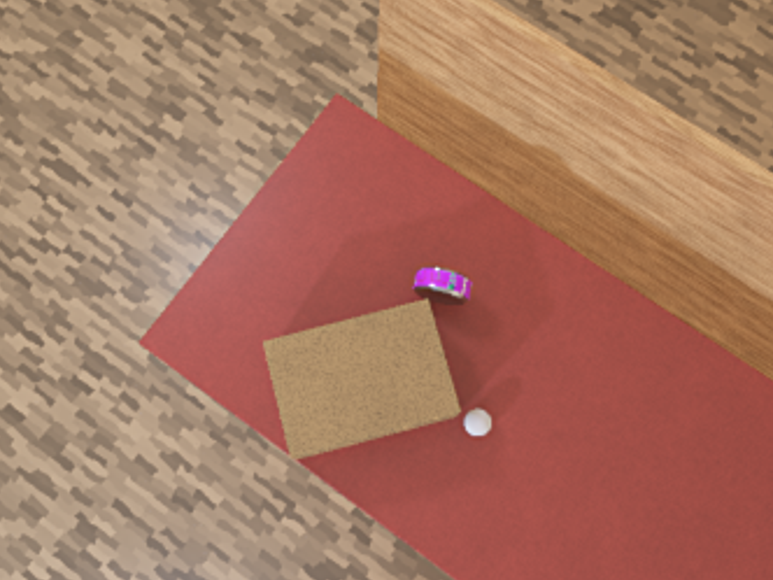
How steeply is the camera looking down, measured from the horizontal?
~76 degrees.
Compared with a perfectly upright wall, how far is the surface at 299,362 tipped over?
~90 degrees.
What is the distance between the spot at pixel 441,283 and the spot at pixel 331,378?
~21.4 cm.
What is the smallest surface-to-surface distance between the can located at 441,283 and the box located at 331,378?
~1.8 cm.
